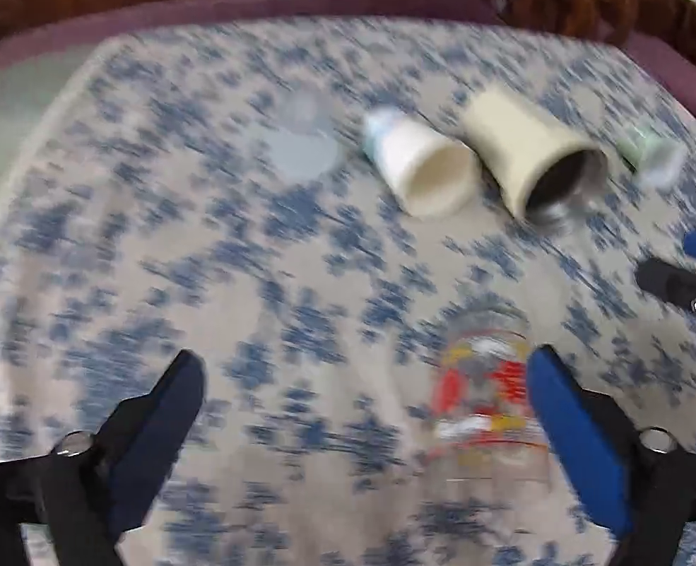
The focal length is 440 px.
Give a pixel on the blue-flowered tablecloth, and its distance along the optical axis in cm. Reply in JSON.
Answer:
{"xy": [261, 261], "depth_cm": 31.6}

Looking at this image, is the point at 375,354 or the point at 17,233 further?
the point at 17,233

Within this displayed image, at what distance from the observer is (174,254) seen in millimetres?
316

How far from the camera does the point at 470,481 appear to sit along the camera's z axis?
22.5 centimetres

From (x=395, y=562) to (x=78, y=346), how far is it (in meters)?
0.244

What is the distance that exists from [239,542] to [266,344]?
127mm

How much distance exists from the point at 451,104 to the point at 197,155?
29.0 centimetres

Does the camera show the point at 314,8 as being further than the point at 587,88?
Yes

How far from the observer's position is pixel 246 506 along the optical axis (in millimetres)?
213

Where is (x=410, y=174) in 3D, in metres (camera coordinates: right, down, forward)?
(0.047, -0.080, 0.313)

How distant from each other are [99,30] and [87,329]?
43.38 inches

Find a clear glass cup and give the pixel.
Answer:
(484,391)

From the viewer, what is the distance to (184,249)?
0.320 meters

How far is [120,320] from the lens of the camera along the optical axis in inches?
10.96

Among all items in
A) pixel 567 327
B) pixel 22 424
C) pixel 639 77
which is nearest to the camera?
pixel 22 424

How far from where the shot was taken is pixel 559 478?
0.730ft

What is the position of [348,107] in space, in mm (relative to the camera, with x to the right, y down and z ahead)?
(-1, -193, 450)

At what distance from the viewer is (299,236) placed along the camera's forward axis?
13.08 inches

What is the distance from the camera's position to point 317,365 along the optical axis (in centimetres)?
26.9
